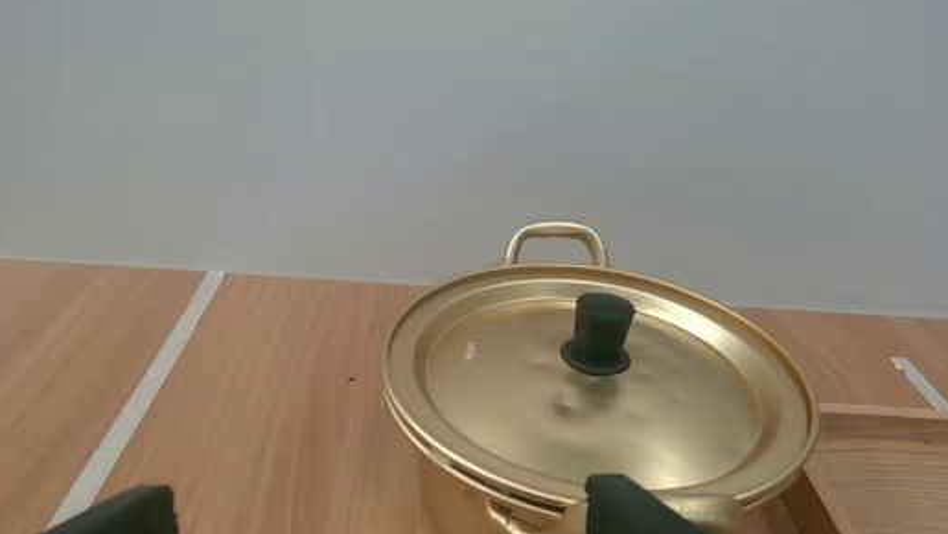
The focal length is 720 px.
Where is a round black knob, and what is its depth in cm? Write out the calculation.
Position in the image: (593, 350)
Endpoints: (593, 375), (602, 292)
Size in pixels = √((602 − 593)² + (375 − 292)²) = 83 px
Real size ≈ 3.2 cm
Depth = focal length × real size / size in pixels = 720 × 3.2 / 83 = 27.8 cm
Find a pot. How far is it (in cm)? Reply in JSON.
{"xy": [536, 378], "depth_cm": 27.7}
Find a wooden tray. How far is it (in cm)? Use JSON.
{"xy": [908, 516], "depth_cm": 32.3}
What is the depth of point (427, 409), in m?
0.260
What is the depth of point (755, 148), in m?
0.448
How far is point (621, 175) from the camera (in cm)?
45.7
